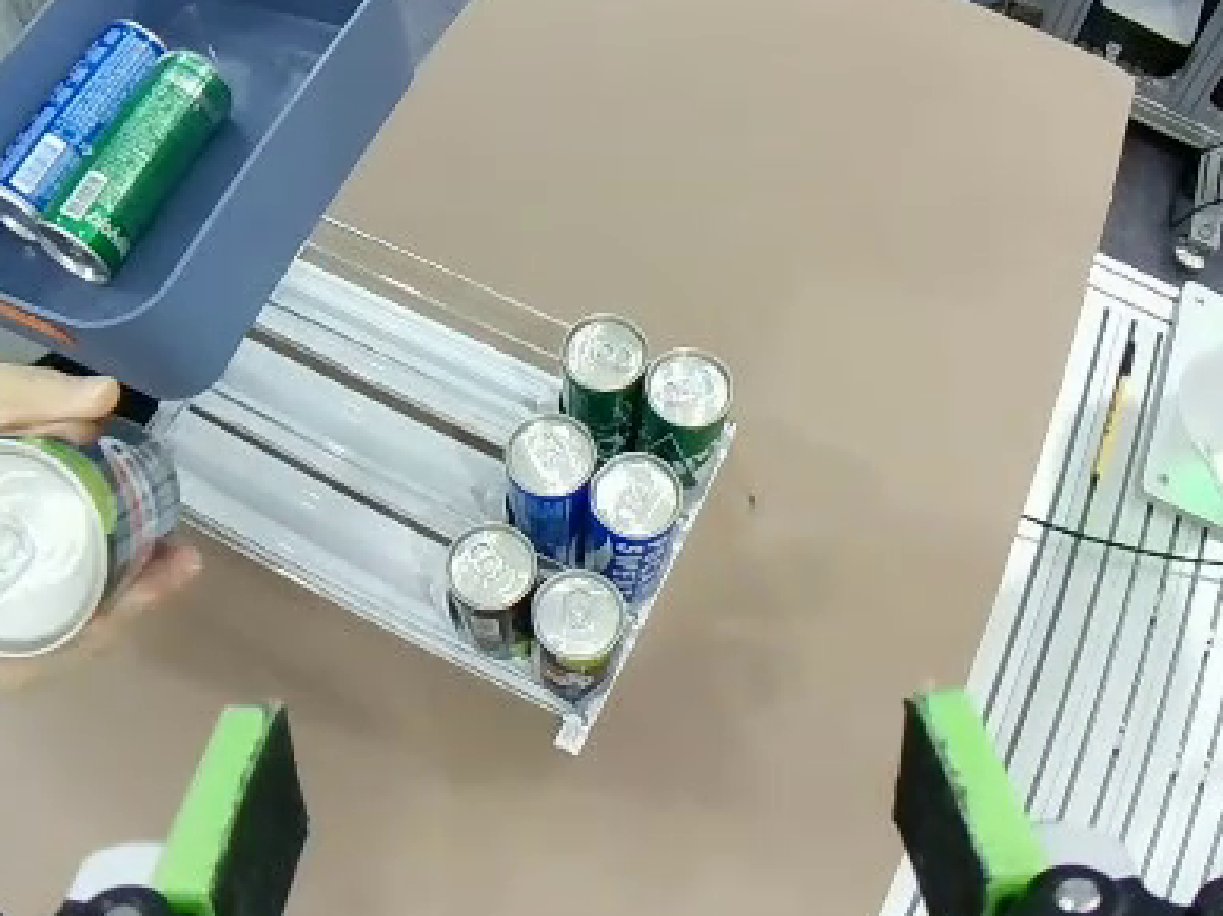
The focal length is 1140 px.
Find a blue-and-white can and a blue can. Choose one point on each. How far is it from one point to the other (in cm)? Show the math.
Blue-and-white can: pixel (636, 491), depth ≈ 63.1 cm
Blue can: pixel (115, 64), depth ≈ 59.2 cm
Gap in the image plane ≈ 38.2 cm
Depth gap = 63.1 − 59.2 = 3.9 cm
Straight-line distance = √(gap in the image plane² + depth gap²) = √(38.2² + 3.9²) = 38.4 cm
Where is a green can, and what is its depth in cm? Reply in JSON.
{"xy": [96, 222], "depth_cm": 55.0}
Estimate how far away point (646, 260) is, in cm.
86.9
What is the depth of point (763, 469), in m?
0.793
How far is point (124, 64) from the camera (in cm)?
59.3
